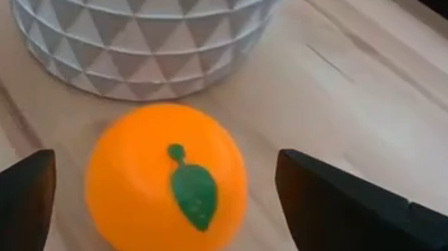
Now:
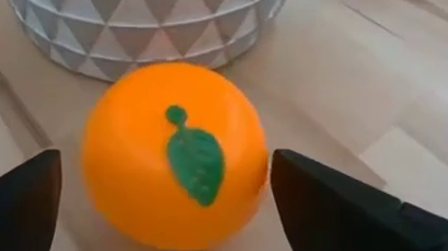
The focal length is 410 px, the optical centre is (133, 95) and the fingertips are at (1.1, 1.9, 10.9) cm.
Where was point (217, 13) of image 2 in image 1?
[201, 48]
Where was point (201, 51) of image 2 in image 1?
[183, 78]
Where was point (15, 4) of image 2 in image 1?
[21, 19]
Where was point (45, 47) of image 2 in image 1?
[43, 59]
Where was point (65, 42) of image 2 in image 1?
[64, 58]
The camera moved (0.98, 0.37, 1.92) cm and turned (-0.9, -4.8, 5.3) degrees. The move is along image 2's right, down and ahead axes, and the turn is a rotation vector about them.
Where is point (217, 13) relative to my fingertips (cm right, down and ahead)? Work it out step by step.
Match in image 1: (201, 48)
Lens distortion: small
Corrected for the turn = (201, 48) rotated by (0.9, 4.8, -5.3) degrees = (232, 33)
Shift in y = 33 - 13 = 20 px
Pixels from centre = 33 - 95 = -62 px
Depth = (focal length × move down - pixels from centre × move ahead) / shift = (410 × 0.37 - (-62) × 1.92) / 20 = (151.7 - (-119.04)) / 20 = 270.74 / 20 = 13.5 cm
Right of the camera = (x - centre x) × depth / focal length = (217 - 133) × 13.5 / 410 = 2.8 cm
Down from the camera = (y - centre y) × depth / focal length = (13 - 95) × 13.5 / 410 = -2.7 cm
From the fingertips = (right, down, depth) - fingertips = (2.8, -2.7, 13.5) - (1.1, 1.9, 10.9) = (1.7, -4.6, 2.6) cm
Would closing now pinch that exact spot? no
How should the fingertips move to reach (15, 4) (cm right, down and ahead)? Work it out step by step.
Match in image 1: (21, 19)
Lens distortion: small
Corrected for the turn = (21, 19) rotated by (0.9, 4.8, -5.3) degrees = (50, 23)
Shift in x = 50 - 15 = 35 px
Pixels from centre = 50 - 133 = -83 px
Depth = (focal length × move right - pixels from centre × move ahead) / shift = (410 × 0.98 - (-83) × 1.92) / 35 = (401.8 - (-159.36)) / 35 = 561.16 / 35 = 16.0 cm
Right of the camera = (x - centre x) × depth / focal length = (15 - 133) × 16.0 / 410 = -4.6 cm
Down from the camera = (y - centre y) × depth / focal length = (4 - 95) × 16.0 / 410 = -3.6 cm
From the fingertips = (right, down, depth) - fingertips = (-4.6, -3.6, 16.0) - (1.1, 1.9, 10.9) = (-5.7, -5.5, 5.1) cm
Would closing now pinch that exact spot? no
